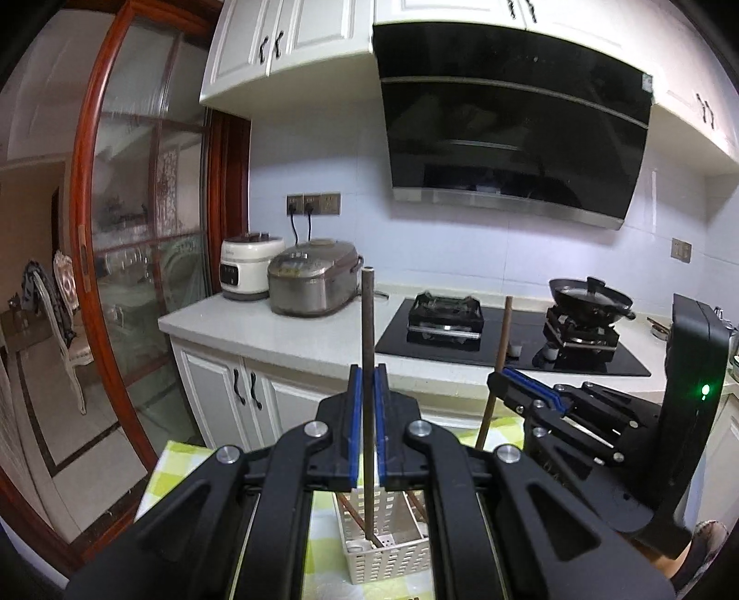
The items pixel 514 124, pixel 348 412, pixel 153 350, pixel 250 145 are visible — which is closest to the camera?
pixel 348 412

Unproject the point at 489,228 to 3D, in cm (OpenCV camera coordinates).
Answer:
(45.8, -28.6, 99.1)

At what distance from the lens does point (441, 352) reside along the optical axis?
0.667m

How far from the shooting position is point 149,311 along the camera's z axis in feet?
3.011

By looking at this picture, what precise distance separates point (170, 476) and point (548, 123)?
4.141ft

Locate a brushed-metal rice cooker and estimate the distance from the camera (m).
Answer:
(314, 282), 0.841 m

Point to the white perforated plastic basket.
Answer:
(388,561)

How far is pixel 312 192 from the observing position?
1147mm

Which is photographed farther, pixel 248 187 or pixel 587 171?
pixel 248 187

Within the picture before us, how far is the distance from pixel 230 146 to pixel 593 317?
5.309 feet

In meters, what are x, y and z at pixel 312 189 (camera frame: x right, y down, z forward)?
(-0.241, -0.491, 1.144)

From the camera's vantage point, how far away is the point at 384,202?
1078 mm

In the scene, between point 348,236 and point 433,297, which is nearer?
point 433,297

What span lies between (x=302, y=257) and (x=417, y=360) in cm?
46.9

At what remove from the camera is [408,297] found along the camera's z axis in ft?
3.605

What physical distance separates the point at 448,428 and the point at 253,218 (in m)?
1.217

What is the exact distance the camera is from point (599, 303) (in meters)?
0.578

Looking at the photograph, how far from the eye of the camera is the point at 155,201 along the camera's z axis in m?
0.862

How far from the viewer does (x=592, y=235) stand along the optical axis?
2.823ft

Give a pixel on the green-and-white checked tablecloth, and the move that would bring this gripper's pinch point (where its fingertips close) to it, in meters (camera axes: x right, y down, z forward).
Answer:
(169, 466), offset (-0.372, 0.269, 0.239)
